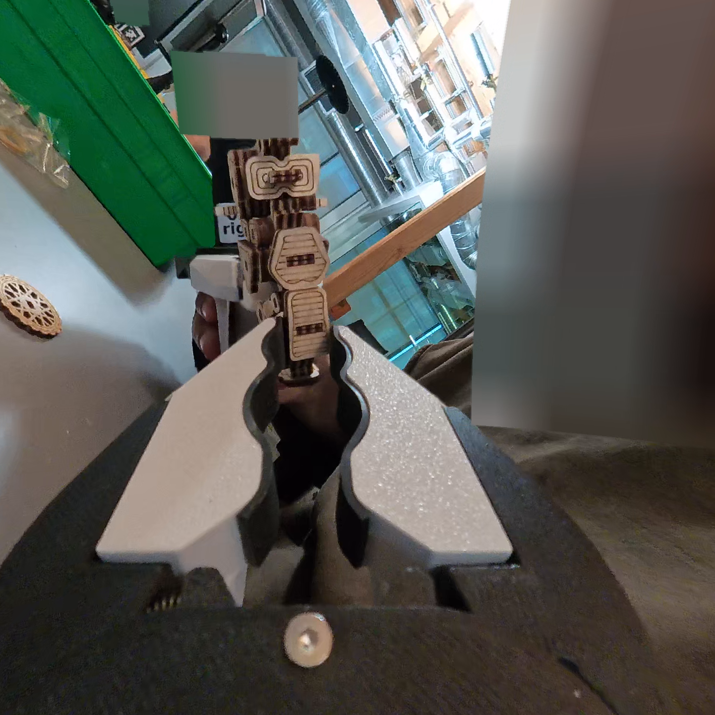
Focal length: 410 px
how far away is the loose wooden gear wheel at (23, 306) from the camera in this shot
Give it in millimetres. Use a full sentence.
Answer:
The camera sees the loose wooden gear wheel at (23, 306) at a depth of 167 mm.
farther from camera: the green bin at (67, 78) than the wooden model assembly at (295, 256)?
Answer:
yes
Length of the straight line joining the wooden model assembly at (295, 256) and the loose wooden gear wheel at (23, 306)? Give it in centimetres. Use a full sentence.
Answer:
The estimated distance from the loose wooden gear wheel at (23, 306) to the wooden model assembly at (295, 256) is 13.6 cm.
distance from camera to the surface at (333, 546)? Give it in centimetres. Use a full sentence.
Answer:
The camera sees the surface at (333, 546) at a depth of 22.7 cm.
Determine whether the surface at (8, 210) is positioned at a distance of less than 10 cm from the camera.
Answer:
no
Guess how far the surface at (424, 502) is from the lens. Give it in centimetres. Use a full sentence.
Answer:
The depth of the surface at (424, 502) is 7.3 cm.
